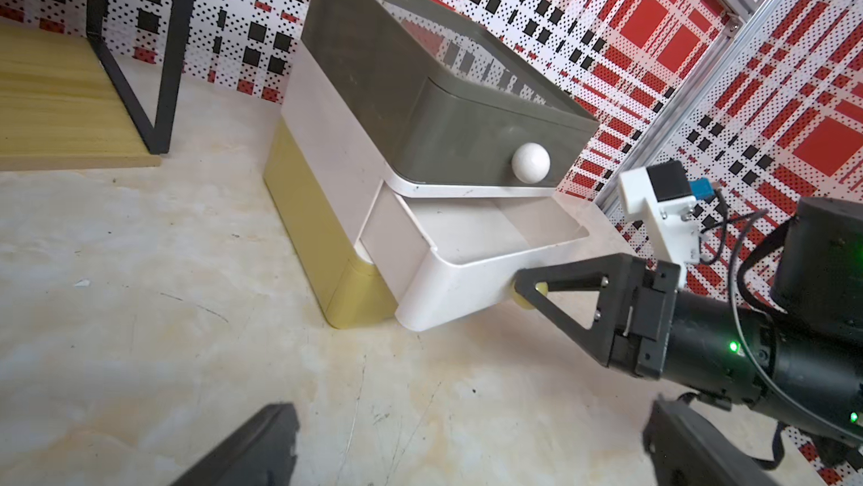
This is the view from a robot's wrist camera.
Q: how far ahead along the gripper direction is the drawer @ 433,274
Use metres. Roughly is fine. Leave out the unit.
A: 0.12
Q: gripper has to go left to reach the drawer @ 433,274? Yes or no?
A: Yes.
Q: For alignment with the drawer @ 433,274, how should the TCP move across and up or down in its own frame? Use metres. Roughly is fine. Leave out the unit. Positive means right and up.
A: [-0.02, -0.05]
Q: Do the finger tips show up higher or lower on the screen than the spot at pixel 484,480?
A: Higher.
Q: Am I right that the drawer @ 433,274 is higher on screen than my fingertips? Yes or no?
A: Yes.
